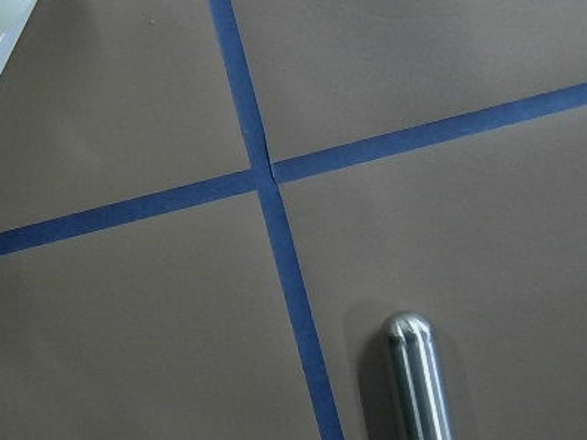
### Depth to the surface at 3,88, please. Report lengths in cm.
Estimated at 30.2 cm.

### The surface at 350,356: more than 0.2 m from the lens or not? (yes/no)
Yes.

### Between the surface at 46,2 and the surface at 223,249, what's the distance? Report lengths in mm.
Around 134 mm, point to point.

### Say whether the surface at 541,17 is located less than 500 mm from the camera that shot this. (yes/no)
Yes.

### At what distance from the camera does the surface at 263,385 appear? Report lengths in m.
About 0.304 m.

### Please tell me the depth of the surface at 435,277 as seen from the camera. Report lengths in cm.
Depth: 30.9 cm.

